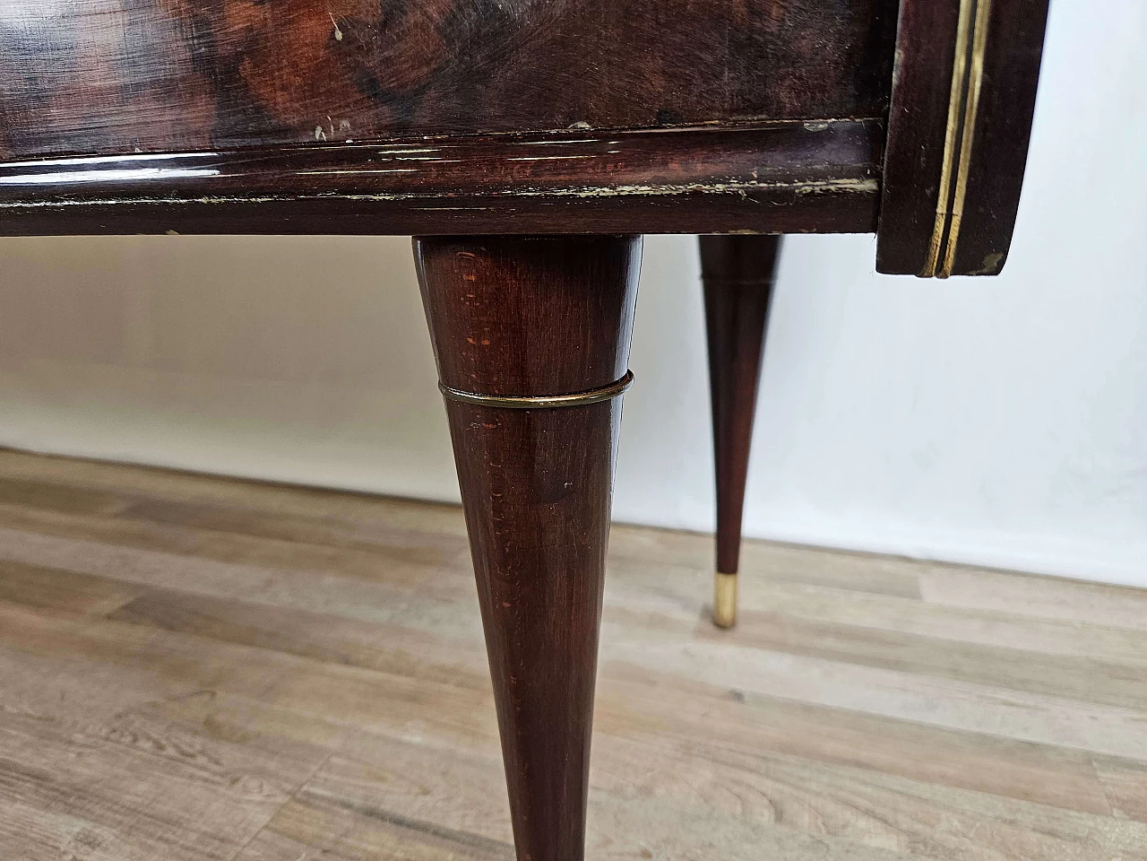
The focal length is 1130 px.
distance the brass ring on leg at pixel (544, 398) to pixel (867, 148) - 13.3 cm.
the brass ring on leg at pixel (544, 398) depth (from camera) - 38.9 cm.
proximity winner the tapered wooden leg at pixel (734, 384) vs pixel (894, 103) - Pixel (894, 103).
measured depth of pixel (775, 681) - 76.7 cm.
